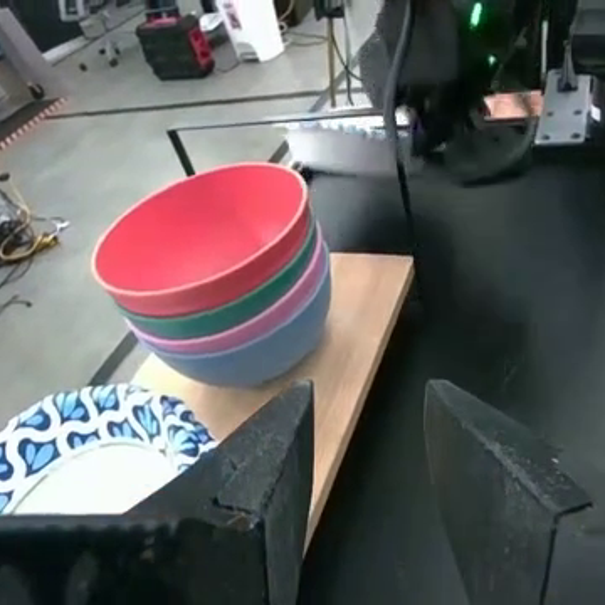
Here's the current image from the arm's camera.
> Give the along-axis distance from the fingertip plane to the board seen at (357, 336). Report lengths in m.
0.290
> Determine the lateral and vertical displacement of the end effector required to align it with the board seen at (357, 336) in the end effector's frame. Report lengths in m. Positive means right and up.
(0.017, -0.109)
